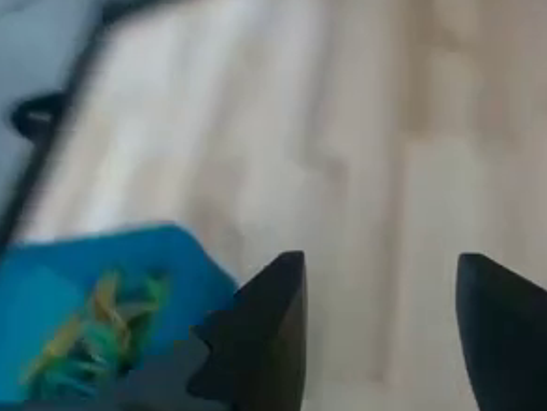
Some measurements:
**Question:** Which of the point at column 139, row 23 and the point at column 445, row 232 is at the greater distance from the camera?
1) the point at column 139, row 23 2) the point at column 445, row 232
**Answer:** 1

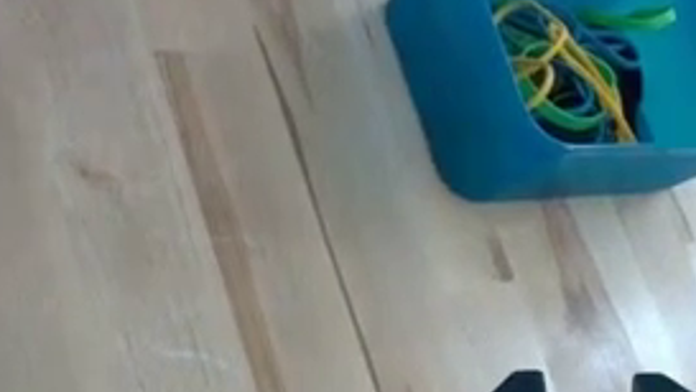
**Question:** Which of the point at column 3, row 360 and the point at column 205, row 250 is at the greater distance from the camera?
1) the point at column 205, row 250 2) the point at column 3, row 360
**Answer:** 1

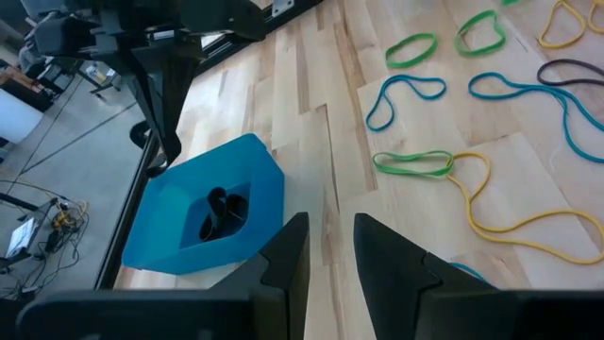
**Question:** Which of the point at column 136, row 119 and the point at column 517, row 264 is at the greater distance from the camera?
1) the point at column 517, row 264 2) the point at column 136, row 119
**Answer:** 2

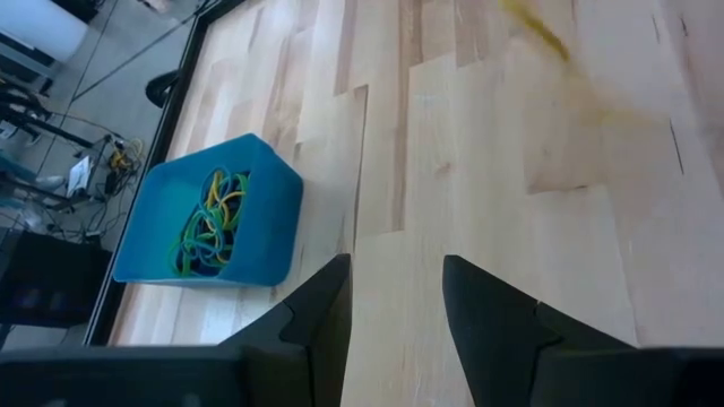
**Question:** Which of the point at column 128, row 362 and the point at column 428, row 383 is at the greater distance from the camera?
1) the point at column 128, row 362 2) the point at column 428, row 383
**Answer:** 2

